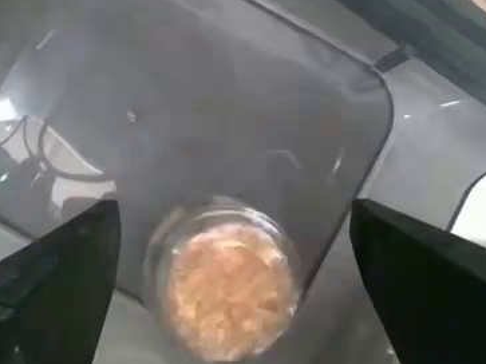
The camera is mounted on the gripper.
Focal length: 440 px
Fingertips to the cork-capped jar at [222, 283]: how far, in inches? I'd put it at 0.7 in.
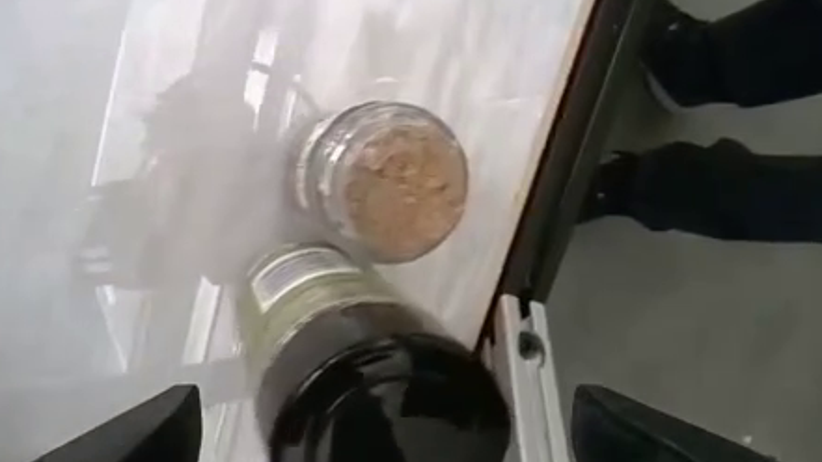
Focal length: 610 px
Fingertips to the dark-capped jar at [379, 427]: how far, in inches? I'd put it at 0.3 in.
